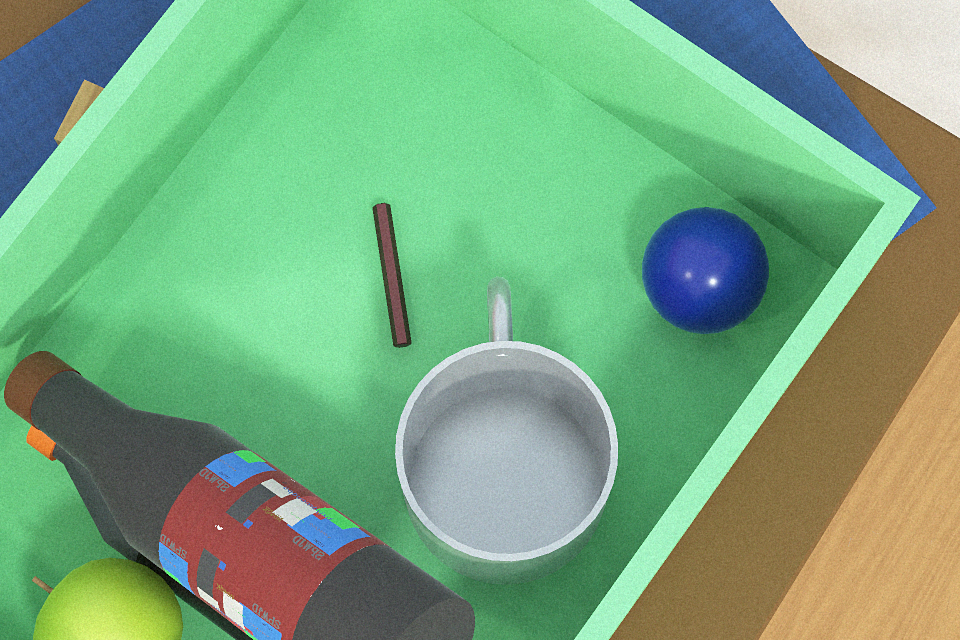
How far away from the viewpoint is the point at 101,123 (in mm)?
913

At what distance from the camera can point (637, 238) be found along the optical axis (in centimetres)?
102.2

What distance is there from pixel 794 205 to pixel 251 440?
26.6 cm

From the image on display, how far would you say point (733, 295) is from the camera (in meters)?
0.97

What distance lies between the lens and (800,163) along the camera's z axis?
36.53 inches

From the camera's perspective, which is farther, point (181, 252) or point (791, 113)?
point (181, 252)

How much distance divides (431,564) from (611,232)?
0.572ft

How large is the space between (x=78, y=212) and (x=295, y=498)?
176 millimetres

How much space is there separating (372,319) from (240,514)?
0.18 meters

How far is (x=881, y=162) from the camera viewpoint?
3.388 ft

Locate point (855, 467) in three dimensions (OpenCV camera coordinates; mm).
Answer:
(170, 67, 1003)

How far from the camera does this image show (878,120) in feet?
3.41

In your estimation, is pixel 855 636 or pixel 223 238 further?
pixel 855 636

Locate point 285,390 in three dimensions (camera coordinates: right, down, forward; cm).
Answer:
(-8.9, 3.2, 100.7)

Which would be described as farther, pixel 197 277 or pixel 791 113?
pixel 197 277

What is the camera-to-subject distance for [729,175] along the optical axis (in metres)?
1.00

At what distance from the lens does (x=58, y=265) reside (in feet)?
3.18
